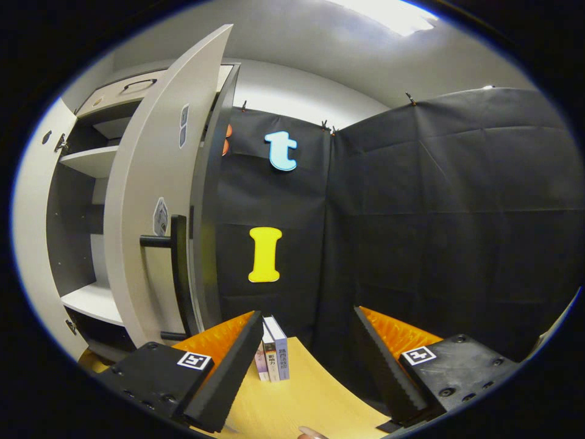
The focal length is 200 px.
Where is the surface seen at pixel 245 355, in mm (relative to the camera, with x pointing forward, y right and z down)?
(92, -31, 96)

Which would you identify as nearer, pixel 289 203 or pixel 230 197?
pixel 230 197

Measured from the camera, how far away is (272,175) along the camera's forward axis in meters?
1.045

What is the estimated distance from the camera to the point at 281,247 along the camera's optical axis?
1.052 metres

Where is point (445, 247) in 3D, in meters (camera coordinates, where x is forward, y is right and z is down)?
(0.551, 0.562, 0.115)

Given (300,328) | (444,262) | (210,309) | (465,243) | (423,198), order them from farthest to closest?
(300,328)
(423,198)
(444,262)
(465,243)
(210,309)

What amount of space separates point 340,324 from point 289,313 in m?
0.314

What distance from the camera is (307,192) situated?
1136mm

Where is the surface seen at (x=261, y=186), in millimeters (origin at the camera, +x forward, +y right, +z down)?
(1018, -168, -197)

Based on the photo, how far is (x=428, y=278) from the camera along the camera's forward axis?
0.597 metres

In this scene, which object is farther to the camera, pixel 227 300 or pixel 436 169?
pixel 227 300

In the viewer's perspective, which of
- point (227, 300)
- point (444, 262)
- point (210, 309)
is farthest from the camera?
point (227, 300)

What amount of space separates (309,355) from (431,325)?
545 millimetres

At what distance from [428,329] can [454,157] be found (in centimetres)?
78.7

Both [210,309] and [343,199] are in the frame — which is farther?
[343,199]

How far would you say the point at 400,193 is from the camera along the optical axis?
2.480ft

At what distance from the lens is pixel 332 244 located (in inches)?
44.59

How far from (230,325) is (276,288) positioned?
979 millimetres

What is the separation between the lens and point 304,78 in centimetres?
129.3

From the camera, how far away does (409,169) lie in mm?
708

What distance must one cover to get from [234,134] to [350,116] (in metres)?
1.070

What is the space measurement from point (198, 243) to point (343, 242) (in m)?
0.862

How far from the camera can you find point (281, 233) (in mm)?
1055
